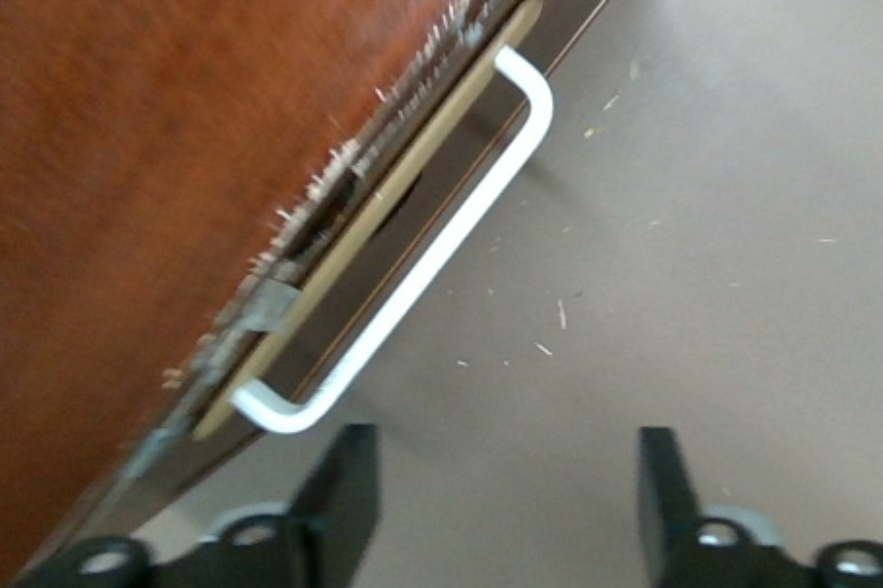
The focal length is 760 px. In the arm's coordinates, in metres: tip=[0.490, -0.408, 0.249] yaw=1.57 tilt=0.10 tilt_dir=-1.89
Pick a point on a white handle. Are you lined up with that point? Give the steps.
White handle: at (271, 411)
Where the gripper would land: (580, 265)
Gap right in the image: about -0.097 m
Gap up in the image: about -0.022 m
Image right, in the arm's axes = (cos(yaw), sin(yaw)) = (cos(1.57), sin(1.57)) = (0.001, 1.000)
Image up, in the arm's axes = (-sin(yaw), cos(yaw)) = (-1.000, 0.001)
Move = gap right * image right + gap up * image up = -0.097 * (0.001, 1.000) + (-0.022) * (-1.000, 0.001) = (0.022, -0.097) m
Goal = tip + move = (0.490, -0.408) + (0.022, -0.097) = (0.512, -0.505) m
Distance to move = sqrt(0.022^2 + (-0.097)^2) = 0.099 m
Lined up (within 0.02 m)? 0.099 >= 0.02, so no
